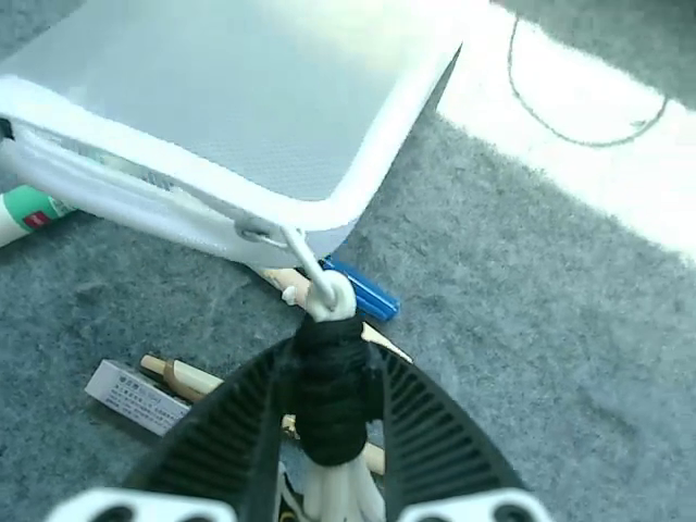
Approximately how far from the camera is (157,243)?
0.236m

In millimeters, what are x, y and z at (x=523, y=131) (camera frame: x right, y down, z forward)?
(87, -70, 263)

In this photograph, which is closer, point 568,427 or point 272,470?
point 272,470

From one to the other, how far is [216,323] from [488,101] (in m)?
0.182

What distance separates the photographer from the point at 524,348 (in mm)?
240

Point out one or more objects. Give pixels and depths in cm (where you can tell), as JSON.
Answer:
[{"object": "green glue stick", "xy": [26, 206], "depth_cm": 21.6}, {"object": "translucent white pouch", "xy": [238, 97]}]

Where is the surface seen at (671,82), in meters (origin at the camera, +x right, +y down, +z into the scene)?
(0.175, -0.101, 0.276)

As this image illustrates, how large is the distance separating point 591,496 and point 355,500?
160mm

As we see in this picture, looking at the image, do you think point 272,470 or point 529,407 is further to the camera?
point 529,407

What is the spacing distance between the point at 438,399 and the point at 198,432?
0.157ft

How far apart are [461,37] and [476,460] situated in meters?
0.247

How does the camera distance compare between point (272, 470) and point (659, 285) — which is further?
point (659, 285)

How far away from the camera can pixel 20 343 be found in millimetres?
223

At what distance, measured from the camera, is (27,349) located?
0.223 meters

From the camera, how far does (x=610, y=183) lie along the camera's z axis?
0.261 metres

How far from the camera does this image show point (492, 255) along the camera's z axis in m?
0.248

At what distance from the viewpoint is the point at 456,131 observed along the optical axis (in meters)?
0.260

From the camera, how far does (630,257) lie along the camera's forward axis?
0.253 metres
